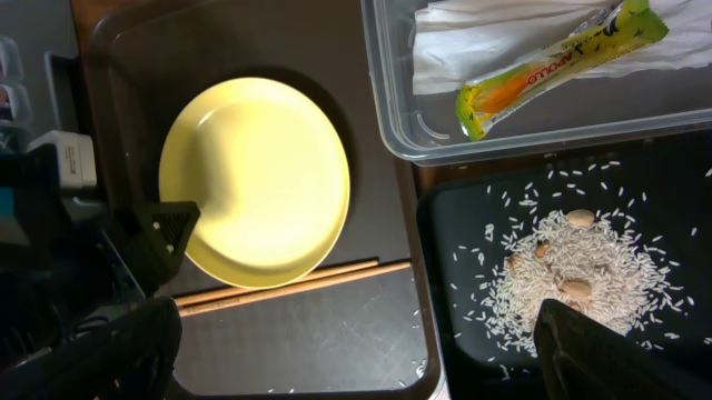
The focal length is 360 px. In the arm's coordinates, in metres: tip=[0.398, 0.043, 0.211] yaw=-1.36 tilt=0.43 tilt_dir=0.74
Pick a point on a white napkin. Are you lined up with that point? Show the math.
White napkin: pixel (475, 33)
Where the gripper would land: (411, 226)
Gap right in the picture ≈ 0.046 m
Gap up in the picture ≈ 0.144 m
Picture right, in the arm's axes = (cos(yaw), sin(yaw)) = (cos(-1.36), sin(-1.36)) = (0.209, -0.978)
Picture up, in the arm's axes = (-sin(yaw), cos(yaw)) = (0.978, 0.209)
Move = gap right × picture right + gap up × picture up = 0.046 × (0.209, -0.978) + 0.144 × (0.978, 0.209) = (0.150, -0.015) m
New position = tip + move = (0.398, 0.043) + (0.150, -0.015) = (0.548, 0.028) m
Distance to move = √(0.150² + (-0.015)²) = 0.151 m
Lined up (within 0.02 m)? 0.151 ≥ 0.02, so no
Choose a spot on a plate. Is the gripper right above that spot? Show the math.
Plate: pixel (253, 157)
Where the gripper would land: (411, 226)
Gap right in the picture ≈ -0.144 m
Gap up in the picture ≈ 0.058 m
Picture right, in the arm's axes = (cos(yaw), sin(yaw)) = (cos(-1.36), sin(-1.36)) = (0.209, -0.978)
Picture up, in the arm's axes = (-sin(yaw), cos(yaw)) = (0.978, 0.209)
Move = gap right × picture right + gap up × picture up = -0.144 × (0.209, -0.978) + 0.058 × (0.978, 0.209) = (0.027, 0.153) m
New position = tip + move = (0.398, 0.043) + (0.027, 0.153) = (0.425, 0.196) m
Distance to move = √(0.027² + 0.153²) = 0.155 m
Lined up (within 0.02 m)? 0.155 ≥ 0.02, so no
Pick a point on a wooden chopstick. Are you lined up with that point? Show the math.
Wooden chopstick: pixel (303, 287)
Where the gripper would land: (411, 226)
Gap right in the picture ≈ -0.097 m
Gap up in the picture ≈ -0.059 m
Picture right, in the arm's axes = (cos(yaw), sin(yaw)) = (cos(-1.36), sin(-1.36)) = (0.209, -0.978)
Picture up, in the arm's axes = (-sin(yaw), cos(yaw)) = (0.978, 0.209)
Move = gap right × picture right + gap up × picture up = -0.097 × (0.209, -0.978) + (-0.059) × (0.978, 0.209) = (-0.078, 0.083) m
New position = tip + move = (0.398, 0.043) + (-0.078, 0.083) = (0.320, 0.126) m
Distance to move = √((-0.078)² + 0.083²) = 0.114 m
Lined up (within 0.02 m)? 0.114 ≥ 0.02, so no
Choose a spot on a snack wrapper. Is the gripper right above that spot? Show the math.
Snack wrapper: pixel (631, 28)
Where the gripper would land: (411, 226)
Gap right in the picture ≈ 0.139 m
Gap up in the picture ≈ 0.136 m
Picture right, in the arm's axes = (cos(yaw), sin(yaw)) = (cos(-1.36), sin(-1.36)) = (0.209, -0.978)
Picture up, in the arm's axes = (-sin(yaw), cos(yaw)) = (0.978, 0.209)
Move = gap right × picture right + gap up × picture up = 0.139 × (0.209, -0.978) + 0.136 × (0.978, 0.209) = (0.162, -0.108) m
New position = tip + move = (0.398, 0.043) + (0.162, -0.108) = (0.560, -0.065) m
Distance to move = √(0.162² + (-0.108)²) = 0.195 m
Lined up (within 0.02 m)? 0.195 ≥ 0.02, so no
